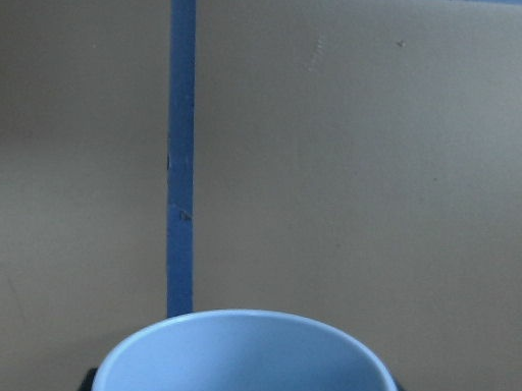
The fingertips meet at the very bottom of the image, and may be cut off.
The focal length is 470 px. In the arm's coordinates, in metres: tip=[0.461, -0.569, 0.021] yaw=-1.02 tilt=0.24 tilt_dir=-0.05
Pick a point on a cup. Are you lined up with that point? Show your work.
Cup: pixel (226, 381)
Spot straight below the gripper: (232, 382)
Error right in the image ≈ -0.003 m
Error up in the image ≈ 0.003 m
Image right, in the arm's axes = (cos(yaw), sin(yaw)) = (cos(-1.02), sin(-1.02)) = (0.523, -0.852)
Image up, in the arm's axes = (-sin(yaw), cos(yaw)) = (0.852, 0.523)
Move = error right · image right + error up · image up = -0.003 · (0.523, -0.852) + 0.003 · (0.852, 0.523) = (0.001, 0.004) m
Goal = tip + move = (0.461, -0.569) + (0.001, 0.004) = (0.462, -0.565) m
Distance to move = √(0.001² + 0.004²) = 0.004 m
Lined up (within 0.02 m)? 0.004 < 0.02, so yes
